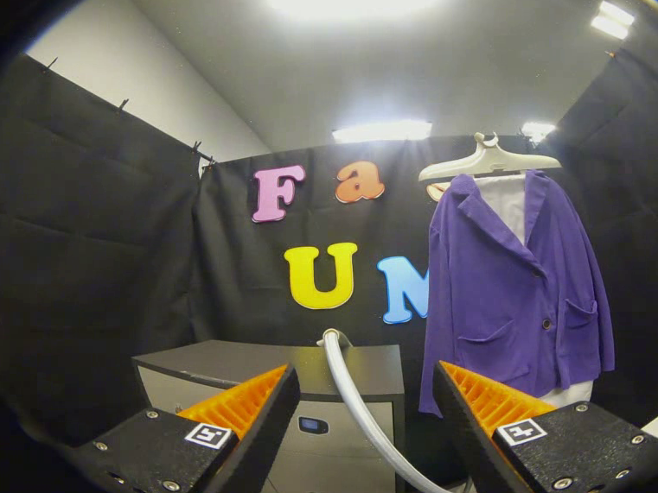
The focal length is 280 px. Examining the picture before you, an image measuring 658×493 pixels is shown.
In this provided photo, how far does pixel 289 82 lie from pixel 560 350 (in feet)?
8.673

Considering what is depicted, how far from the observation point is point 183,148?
127.7 cm

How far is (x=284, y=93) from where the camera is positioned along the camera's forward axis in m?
2.221

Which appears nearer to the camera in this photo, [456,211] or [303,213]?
[456,211]

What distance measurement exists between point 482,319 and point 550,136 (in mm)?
1300

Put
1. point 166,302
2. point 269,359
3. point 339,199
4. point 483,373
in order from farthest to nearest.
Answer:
point 339,199
point 166,302
point 269,359
point 483,373

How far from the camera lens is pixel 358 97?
2.340 metres

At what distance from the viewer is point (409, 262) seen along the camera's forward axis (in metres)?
1.090

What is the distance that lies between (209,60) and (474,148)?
2034 mm

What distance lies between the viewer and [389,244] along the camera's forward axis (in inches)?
44.93

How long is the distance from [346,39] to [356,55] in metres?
0.225

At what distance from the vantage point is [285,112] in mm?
2553

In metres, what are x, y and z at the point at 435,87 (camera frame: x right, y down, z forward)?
(0.935, -1.713, 2.108)

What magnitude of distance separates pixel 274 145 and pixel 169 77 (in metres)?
1.969

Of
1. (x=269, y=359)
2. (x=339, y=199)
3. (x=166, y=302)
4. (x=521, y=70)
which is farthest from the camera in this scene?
(x=521, y=70)

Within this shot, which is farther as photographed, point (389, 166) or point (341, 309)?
point (389, 166)

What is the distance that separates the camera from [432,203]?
3.775 feet

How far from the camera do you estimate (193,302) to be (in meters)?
1.140

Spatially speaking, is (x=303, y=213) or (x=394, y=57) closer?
(x=303, y=213)

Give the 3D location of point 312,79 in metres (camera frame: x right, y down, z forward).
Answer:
(-0.192, -1.650, 2.039)

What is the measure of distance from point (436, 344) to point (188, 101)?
217.1cm

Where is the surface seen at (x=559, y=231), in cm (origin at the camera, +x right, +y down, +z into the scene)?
(48.7, -3.7, 45.7)

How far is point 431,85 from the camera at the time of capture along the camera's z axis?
2.070 metres
